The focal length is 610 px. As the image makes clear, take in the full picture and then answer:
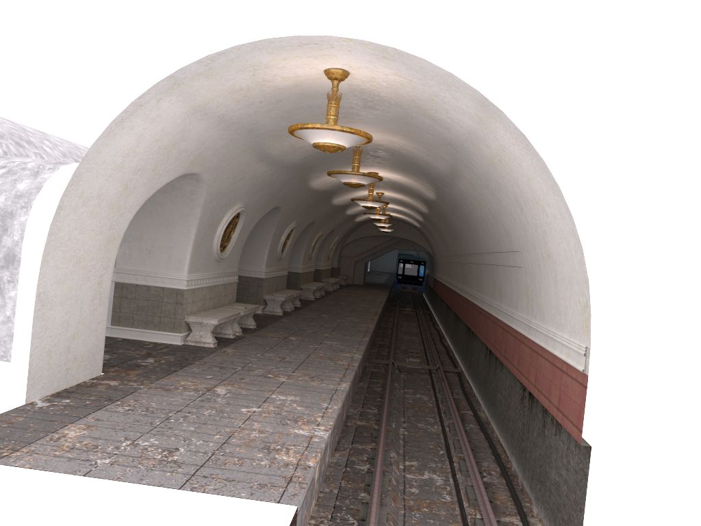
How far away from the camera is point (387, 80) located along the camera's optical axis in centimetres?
713

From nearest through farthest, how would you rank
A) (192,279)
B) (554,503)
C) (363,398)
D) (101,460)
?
(101,460)
(554,503)
(192,279)
(363,398)

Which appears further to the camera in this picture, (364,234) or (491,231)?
(364,234)

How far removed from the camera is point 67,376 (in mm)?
7061

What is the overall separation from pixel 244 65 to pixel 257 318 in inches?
374

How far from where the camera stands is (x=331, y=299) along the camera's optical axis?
2373 centimetres

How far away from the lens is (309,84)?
303 inches

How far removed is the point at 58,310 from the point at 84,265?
650 mm

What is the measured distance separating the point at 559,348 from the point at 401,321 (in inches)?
865

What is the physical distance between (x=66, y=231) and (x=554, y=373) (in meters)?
5.69

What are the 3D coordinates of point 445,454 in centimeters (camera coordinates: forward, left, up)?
(962, -151, -303)

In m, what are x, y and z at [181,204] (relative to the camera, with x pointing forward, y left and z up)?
(10.22, 2.85, 0.99)

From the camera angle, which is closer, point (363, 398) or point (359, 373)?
point (359, 373)

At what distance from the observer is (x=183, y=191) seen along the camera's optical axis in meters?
9.96

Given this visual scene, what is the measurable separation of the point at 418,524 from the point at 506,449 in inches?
129

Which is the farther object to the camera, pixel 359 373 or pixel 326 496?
pixel 359 373

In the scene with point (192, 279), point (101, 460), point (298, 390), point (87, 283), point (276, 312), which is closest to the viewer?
point (101, 460)

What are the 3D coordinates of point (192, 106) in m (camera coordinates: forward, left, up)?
(7.13, 1.86, 1.84)

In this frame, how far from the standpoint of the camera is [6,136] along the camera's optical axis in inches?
430

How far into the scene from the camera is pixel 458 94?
21.0 ft

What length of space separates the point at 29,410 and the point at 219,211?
5694 mm

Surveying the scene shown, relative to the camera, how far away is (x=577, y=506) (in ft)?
19.8

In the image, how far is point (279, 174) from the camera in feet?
41.2
